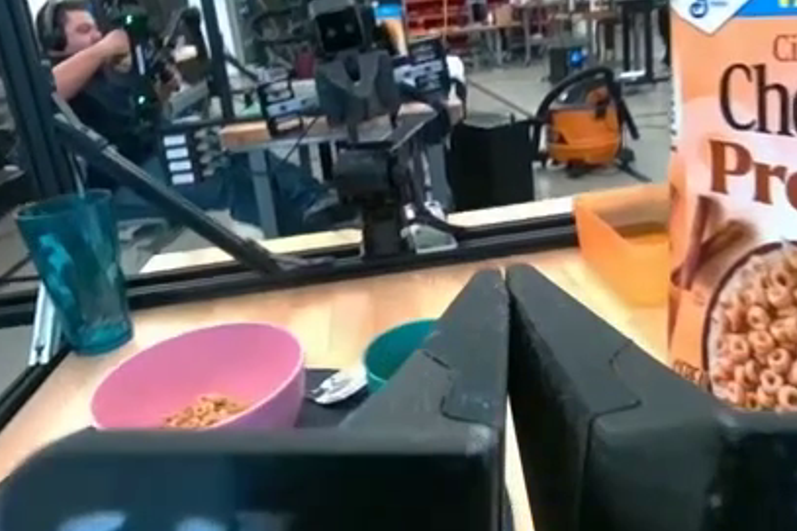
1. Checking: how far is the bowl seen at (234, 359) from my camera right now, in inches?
Roughly 20.6 in.
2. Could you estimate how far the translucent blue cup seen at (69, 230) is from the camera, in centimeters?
Estimated at 63.1 cm.
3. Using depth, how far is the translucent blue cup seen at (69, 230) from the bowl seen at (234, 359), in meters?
That's roughly 0.248 m.
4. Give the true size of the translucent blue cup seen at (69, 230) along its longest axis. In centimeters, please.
Somewhere around 16.9 cm.
